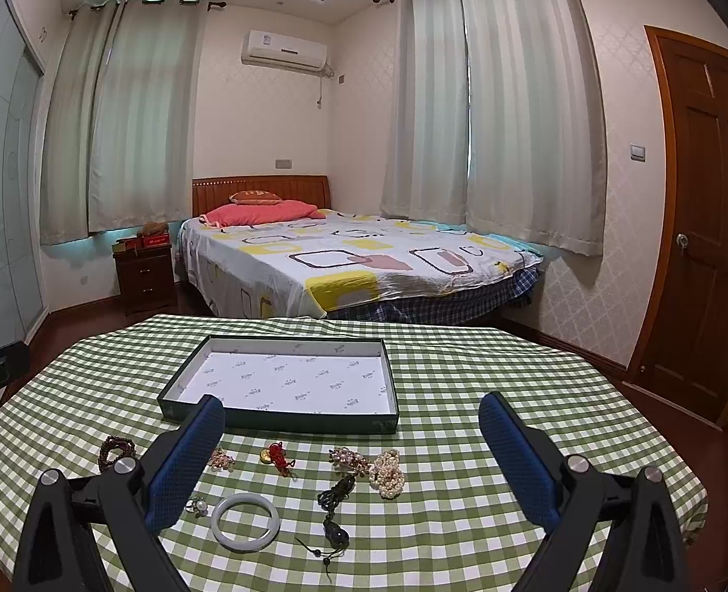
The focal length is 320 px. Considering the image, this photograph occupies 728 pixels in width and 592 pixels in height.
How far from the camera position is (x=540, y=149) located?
1389 mm

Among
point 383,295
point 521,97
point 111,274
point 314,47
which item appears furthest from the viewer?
point 314,47

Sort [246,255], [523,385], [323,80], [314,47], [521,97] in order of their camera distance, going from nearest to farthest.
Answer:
[523,385], [246,255], [521,97], [314,47], [323,80]

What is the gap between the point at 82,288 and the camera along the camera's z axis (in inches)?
70.92

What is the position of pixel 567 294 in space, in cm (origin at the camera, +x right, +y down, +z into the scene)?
(115.4, -2.1, 151.7)

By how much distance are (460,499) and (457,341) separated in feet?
1.444

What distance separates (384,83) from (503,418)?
2.862 m

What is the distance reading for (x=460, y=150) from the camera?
1.815 metres

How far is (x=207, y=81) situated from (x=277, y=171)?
1.137m

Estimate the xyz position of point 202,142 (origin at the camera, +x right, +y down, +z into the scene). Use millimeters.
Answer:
(-1354, -1337, 2215)

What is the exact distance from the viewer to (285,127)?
267.7 cm

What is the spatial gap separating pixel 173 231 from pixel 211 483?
97.80 inches

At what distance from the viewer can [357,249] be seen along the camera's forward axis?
1.196m

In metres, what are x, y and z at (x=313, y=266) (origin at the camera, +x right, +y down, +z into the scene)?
(-0.146, -0.085, 0.907)

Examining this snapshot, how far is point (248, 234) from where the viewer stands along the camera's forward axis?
1652 millimetres

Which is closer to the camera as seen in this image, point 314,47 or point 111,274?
point 111,274

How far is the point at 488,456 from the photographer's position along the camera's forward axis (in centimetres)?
33.5

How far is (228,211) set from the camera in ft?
7.166

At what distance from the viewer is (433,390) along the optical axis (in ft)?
1.552

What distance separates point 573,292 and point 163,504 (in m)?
1.883

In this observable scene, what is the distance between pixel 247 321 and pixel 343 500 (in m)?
0.504

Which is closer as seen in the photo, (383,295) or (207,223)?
(383,295)

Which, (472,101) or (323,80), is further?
(323,80)
